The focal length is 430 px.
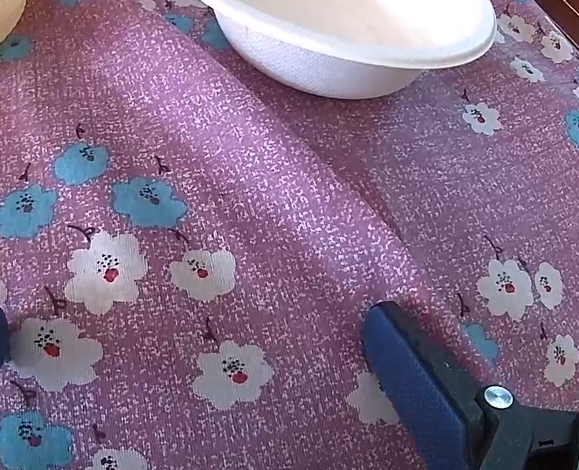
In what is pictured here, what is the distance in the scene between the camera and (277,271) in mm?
125

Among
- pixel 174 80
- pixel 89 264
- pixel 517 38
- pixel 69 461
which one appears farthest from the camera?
pixel 517 38

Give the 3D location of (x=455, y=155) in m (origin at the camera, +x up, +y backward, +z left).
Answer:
(0.029, -0.163, -0.068)

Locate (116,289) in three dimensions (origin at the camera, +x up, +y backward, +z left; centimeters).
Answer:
(-1.6, -11.3, 4.8)

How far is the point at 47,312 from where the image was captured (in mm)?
106

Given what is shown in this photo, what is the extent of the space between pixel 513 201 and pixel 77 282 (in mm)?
161

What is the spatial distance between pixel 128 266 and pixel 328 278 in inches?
2.29

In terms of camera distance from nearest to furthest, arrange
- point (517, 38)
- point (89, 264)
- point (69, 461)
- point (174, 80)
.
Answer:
point (69, 461) → point (89, 264) → point (174, 80) → point (517, 38)

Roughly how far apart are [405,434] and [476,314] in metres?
0.046

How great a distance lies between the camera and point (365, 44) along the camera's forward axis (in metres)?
0.179

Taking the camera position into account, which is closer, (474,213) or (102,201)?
(102,201)

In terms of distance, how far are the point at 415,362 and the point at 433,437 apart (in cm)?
1.8

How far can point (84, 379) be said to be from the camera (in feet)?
0.330

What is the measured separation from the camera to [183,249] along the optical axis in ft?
0.404

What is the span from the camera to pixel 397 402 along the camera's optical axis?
0.099 m

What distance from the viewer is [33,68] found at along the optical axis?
14.1 centimetres

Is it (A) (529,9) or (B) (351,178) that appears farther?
(A) (529,9)

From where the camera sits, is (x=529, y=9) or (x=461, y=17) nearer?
(x=461, y=17)

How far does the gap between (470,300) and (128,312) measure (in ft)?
0.355

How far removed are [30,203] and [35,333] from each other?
4.4 centimetres

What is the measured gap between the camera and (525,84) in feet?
0.616

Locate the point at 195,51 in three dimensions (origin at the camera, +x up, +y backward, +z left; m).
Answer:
(0.062, -0.133, 0.030)

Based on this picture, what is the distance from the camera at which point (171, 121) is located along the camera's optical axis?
0.139 meters
